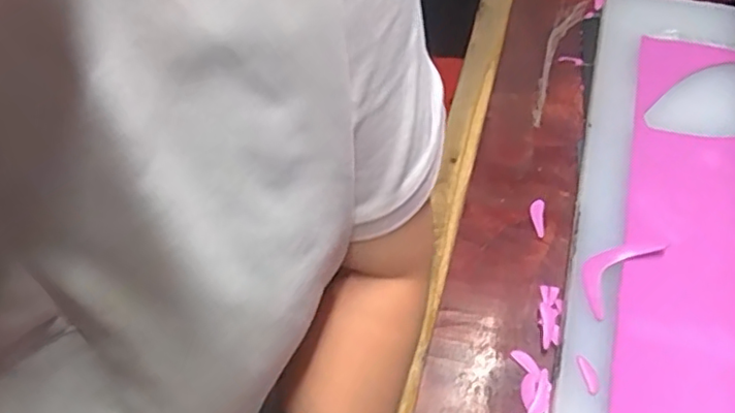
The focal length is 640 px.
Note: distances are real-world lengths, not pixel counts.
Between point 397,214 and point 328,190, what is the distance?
6.7 centimetres

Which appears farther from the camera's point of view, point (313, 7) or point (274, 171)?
point (274, 171)

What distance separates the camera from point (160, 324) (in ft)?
0.760

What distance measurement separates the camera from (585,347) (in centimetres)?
42.9

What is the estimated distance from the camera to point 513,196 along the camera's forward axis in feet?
1.809

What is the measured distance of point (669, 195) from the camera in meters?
0.501

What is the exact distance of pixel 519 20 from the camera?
0.706m

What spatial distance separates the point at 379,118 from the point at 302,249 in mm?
63

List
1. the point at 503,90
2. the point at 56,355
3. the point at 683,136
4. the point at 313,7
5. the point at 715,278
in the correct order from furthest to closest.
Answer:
the point at 503,90
the point at 683,136
the point at 715,278
the point at 56,355
the point at 313,7

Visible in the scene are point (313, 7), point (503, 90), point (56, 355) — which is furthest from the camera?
point (503, 90)

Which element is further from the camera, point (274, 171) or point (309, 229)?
point (309, 229)

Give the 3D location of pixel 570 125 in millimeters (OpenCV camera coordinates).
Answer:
(191, -76, 596)

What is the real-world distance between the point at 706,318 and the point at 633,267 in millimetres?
58

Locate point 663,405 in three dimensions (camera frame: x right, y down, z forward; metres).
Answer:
(0.187, 0.126, 0.396)

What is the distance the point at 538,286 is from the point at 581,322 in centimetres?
5.7

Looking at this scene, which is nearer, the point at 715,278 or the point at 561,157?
the point at 715,278

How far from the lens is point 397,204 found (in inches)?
12.04

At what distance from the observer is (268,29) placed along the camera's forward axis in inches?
8.13

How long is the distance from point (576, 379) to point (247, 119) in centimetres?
30.9

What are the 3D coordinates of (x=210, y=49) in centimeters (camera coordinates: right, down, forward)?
(-5.0, -5.0, 20.4)

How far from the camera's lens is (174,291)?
0.226 metres

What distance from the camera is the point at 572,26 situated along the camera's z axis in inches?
26.59

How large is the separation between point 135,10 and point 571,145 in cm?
46.5
